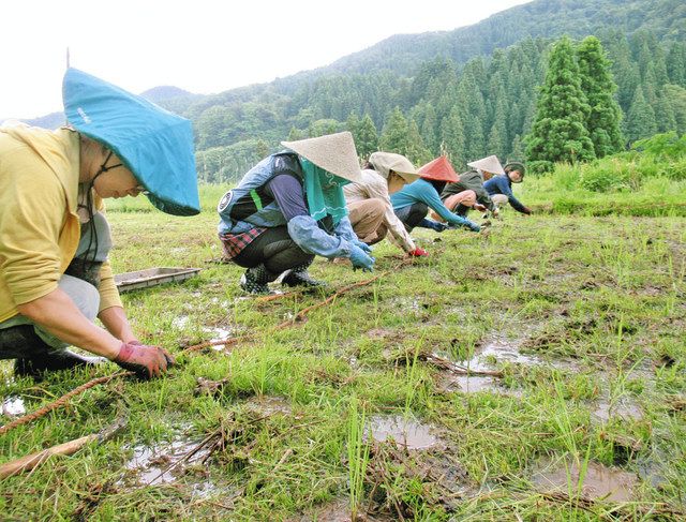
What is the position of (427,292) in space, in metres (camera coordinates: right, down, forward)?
(0.64, 0.23, 3.62)

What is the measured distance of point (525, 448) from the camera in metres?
1.51

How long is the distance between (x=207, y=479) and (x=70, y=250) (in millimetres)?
980

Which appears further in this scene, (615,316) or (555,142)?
(555,142)

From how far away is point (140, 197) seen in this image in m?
13.0

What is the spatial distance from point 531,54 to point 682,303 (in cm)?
8720

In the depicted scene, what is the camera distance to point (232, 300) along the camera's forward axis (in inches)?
141

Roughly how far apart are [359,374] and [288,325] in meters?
0.92

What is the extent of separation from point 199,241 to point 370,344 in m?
4.68

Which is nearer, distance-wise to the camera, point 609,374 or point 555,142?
point 609,374

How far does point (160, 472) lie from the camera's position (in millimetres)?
1479

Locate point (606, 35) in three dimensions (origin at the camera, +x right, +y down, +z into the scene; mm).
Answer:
(41535, -35529, 75562)

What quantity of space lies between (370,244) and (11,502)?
434 centimetres

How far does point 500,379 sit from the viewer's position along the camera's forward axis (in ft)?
6.78

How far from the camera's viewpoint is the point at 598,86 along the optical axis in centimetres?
2906

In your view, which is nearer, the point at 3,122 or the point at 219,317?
the point at 3,122

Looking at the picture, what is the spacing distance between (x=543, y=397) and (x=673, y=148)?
450 inches

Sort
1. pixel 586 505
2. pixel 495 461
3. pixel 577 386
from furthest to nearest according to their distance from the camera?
pixel 577 386 → pixel 495 461 → pixel 586 505

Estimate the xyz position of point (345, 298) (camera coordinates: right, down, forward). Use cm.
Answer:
(2, 27, 350)

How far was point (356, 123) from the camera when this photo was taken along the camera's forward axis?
55.5m

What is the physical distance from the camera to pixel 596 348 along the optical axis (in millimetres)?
2316

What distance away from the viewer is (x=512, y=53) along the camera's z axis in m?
76.5

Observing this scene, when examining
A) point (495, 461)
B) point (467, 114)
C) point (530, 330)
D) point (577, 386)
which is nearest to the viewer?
point (495, 461)
